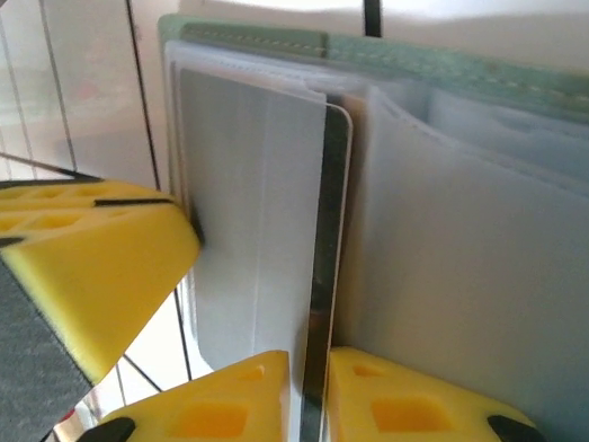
By what amount is point (73, 160) deeper than point (304, 140)? (in inches)
=> 6.0
Which has more distance from the camera: point (208, 106) or point (425, 118)?
=> point (208, 106)
Estimate depth: point (517, 157). (in inches)
=> 2.4
Say the depth of point (377, 68). (in inches)
=> 3.0
